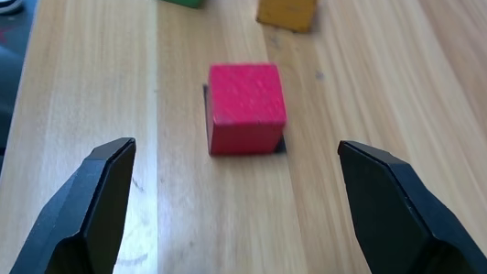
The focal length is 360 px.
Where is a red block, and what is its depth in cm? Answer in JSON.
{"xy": [245, 107], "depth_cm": 19.6}
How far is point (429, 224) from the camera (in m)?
0.081
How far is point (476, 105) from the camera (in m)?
0.255
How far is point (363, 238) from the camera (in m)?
0.109
